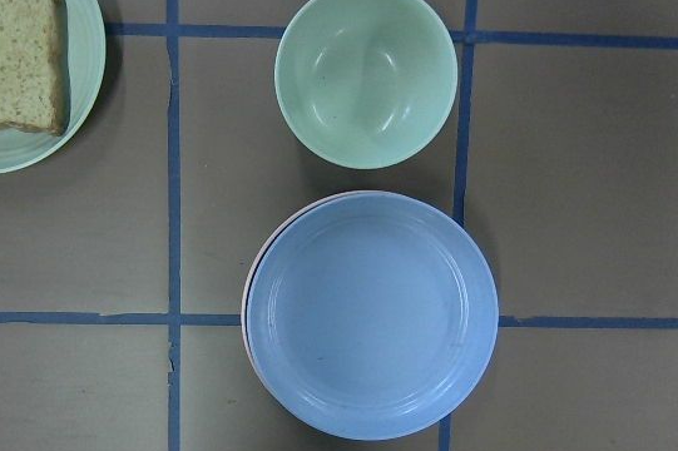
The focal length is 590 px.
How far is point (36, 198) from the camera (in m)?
0.483
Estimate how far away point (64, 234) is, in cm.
48.9
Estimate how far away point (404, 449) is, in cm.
53.0
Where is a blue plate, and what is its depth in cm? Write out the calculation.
Position in the image: (370, 317)
Endpoints: (282, 226), (459, 403)
Apparent size = sqrt((459 - 282)**2 + (403 - 226)**2) = 250 px
Physical size ~ 20.9 cm
Distance from the camera = focal length * physical size / apparent size = 590 * 20.9 / 250 = 49.3 cm
